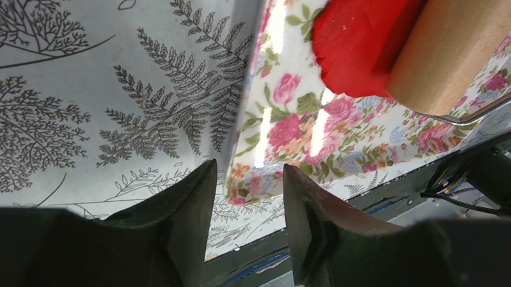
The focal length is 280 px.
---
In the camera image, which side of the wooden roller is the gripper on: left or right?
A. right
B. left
B. left
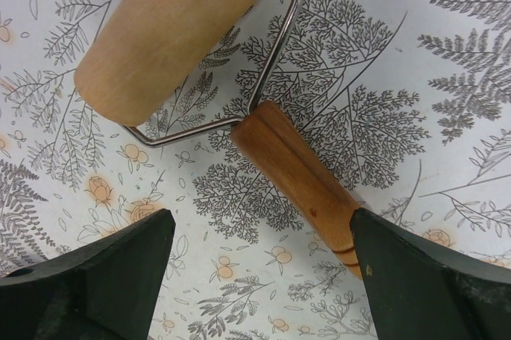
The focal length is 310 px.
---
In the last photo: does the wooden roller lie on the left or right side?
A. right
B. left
B. left
